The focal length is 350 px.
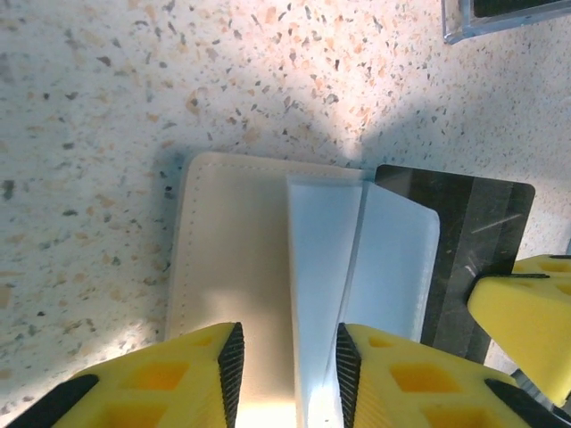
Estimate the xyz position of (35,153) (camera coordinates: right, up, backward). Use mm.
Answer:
(-55, 13, -76)

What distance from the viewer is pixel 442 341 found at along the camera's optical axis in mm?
135

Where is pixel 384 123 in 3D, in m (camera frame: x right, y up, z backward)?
(0.042, 0.038, -0.147)

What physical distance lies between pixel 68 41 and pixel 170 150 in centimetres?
3.2

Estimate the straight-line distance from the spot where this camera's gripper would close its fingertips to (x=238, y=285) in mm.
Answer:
30

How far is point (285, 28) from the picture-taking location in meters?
0.107

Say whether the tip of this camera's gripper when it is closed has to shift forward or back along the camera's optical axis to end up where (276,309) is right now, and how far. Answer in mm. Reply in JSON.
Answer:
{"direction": "forward", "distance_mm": 31}

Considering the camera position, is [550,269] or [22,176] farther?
[550,269]

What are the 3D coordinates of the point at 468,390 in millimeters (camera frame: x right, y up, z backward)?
(31, -30, -58)

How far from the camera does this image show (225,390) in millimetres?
72

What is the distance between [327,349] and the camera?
0.137m

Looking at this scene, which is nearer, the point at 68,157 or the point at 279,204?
the point at 68,157

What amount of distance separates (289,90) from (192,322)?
3.19 inches

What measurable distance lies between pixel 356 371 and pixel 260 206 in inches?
2.37

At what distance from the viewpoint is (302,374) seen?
0.425ft

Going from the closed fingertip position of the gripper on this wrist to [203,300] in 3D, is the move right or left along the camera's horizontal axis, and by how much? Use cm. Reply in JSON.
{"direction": "left", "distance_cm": 2.7}

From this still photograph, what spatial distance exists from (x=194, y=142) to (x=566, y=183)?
39.0 centimetres

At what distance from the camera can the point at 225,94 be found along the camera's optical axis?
3.95 inches

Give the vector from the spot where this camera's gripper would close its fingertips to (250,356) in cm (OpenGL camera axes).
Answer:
(-1.4, -1.6, -3.0)

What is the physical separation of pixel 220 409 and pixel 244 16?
0.100 metres

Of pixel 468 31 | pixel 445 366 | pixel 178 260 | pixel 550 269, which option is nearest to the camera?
pixel 445 366

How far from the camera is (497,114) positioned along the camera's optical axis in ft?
0.693

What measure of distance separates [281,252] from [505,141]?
0.630 feet

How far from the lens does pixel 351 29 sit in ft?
0.407

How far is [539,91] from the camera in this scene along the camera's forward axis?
0.245m

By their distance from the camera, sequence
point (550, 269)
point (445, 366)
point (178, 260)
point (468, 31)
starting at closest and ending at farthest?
point (445, 366), point (178, 260), point (550, 269), point (468, 31)

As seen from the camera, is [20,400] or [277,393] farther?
[277,393]
